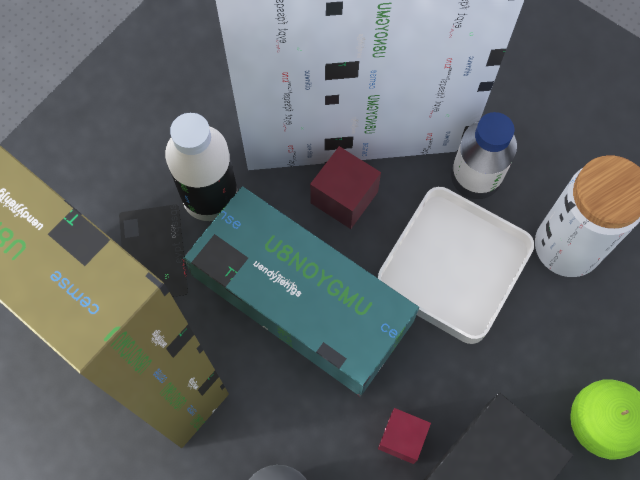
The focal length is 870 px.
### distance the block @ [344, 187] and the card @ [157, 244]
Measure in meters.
approx 0.175 m

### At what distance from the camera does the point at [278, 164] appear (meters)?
Roughly 0.792 m from the viewpoint.

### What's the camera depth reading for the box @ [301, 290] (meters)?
0.707 m from the camera.

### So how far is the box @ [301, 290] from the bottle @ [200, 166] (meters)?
0.129 m or so.

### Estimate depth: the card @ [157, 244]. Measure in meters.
About 0.773 m.

